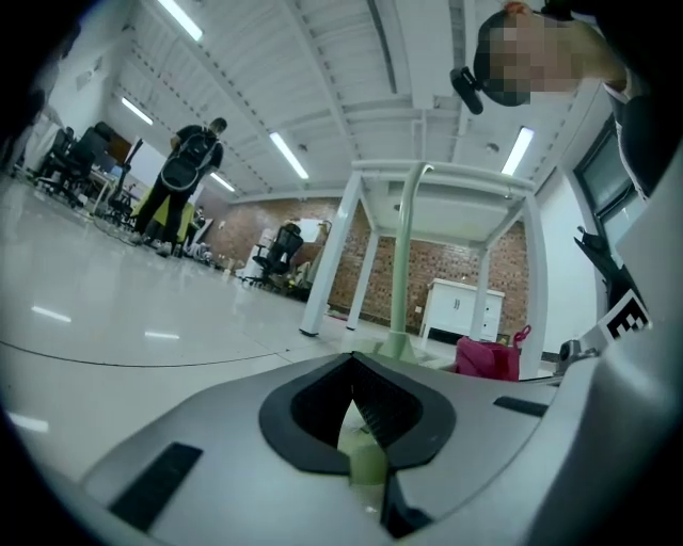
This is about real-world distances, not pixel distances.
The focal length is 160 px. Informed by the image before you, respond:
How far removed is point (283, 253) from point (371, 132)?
2.54m

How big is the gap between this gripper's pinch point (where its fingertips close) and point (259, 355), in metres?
0.26

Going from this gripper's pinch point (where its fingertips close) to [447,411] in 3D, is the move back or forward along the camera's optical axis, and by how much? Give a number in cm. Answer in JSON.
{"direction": "back", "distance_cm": 5.7}

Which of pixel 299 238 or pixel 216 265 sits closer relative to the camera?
pixel 299 238

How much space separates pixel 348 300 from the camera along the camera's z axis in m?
2.80

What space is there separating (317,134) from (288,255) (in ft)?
7.78

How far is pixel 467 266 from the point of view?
2349 mm

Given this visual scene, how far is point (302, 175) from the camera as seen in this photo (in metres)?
3.15

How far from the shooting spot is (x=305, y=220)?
3104 mm

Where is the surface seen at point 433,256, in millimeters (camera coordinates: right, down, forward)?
(1474, -290, 2574)

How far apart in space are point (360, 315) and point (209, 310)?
2387mm

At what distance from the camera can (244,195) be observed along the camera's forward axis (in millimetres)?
5027

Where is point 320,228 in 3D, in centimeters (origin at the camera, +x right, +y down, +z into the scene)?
(-49.5, -81.8, 287.2)

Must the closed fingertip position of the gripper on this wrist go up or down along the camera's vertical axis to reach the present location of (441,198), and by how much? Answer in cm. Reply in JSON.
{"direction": "up", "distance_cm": 35.8}

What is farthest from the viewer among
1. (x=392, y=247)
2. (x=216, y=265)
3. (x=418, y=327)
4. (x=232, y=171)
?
(x=232, y=171)

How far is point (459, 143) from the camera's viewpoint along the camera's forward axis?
1707mm

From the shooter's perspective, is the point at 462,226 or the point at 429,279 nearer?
the point at 462,226

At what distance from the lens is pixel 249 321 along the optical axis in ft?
1.53

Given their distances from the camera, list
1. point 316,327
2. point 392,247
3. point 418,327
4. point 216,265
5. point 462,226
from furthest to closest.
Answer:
point 216,265 > point 392,247 > point 418,327 > point 462,226 > point 316,327

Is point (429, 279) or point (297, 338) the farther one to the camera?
point (429, 279)

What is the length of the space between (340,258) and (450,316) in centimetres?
209.4

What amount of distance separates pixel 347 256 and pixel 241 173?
4.35 m

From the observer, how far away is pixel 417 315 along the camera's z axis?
7.818 feet

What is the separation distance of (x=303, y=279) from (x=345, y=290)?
2.528ft

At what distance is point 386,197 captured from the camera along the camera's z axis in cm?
66.6

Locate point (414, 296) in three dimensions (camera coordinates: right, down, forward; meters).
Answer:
(1.078, 0.384, 2.486)

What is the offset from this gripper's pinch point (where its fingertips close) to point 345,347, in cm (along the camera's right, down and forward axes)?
(-1.7, 20.7, 42.8)
